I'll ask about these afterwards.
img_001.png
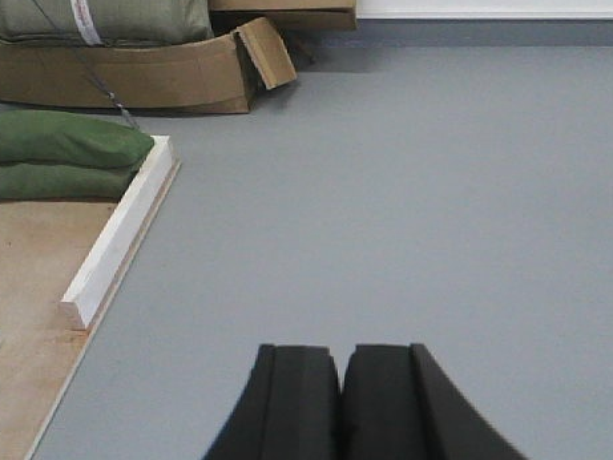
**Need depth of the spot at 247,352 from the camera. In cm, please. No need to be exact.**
approx. 127 centimetres

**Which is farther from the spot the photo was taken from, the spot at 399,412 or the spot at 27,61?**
the spot at 27,61

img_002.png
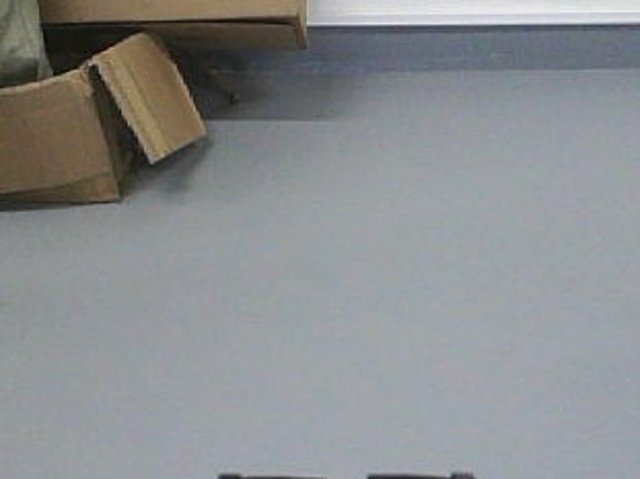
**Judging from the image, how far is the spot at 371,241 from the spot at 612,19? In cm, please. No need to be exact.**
approx. 89 centimetres

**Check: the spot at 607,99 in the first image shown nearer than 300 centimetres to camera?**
yes

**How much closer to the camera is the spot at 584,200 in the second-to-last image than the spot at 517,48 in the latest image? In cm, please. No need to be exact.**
66 centimetres

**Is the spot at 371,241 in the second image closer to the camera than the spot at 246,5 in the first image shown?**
yes

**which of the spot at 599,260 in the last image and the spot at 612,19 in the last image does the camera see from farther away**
the spot at 612,19 in the last image

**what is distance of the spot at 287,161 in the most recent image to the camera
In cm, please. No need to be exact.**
approx. 205 centimetres

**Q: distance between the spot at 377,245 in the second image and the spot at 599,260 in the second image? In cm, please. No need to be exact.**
approx. 38 centimetres

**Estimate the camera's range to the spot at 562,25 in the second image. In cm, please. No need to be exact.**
approx. 229 centimetres

